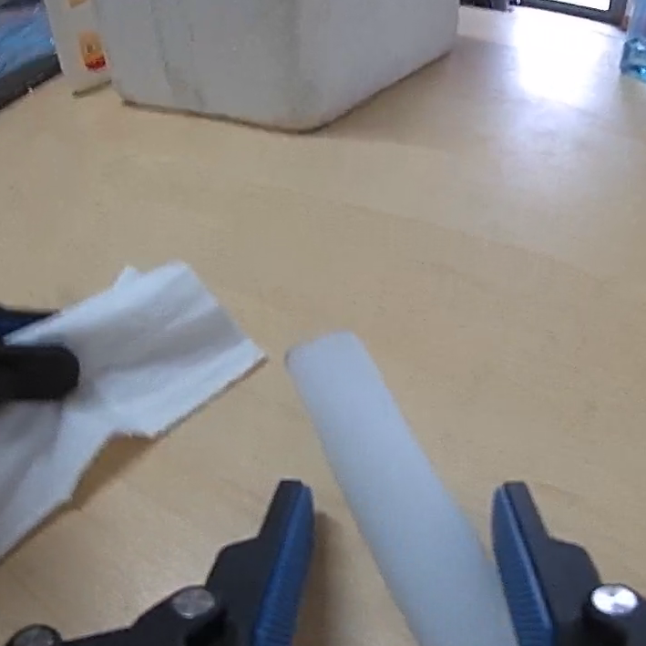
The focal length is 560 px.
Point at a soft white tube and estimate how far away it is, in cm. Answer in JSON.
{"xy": [437, 569], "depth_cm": 12.0}
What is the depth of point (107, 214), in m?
0.223
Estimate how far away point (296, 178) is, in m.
0.233
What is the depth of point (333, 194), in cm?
22.3
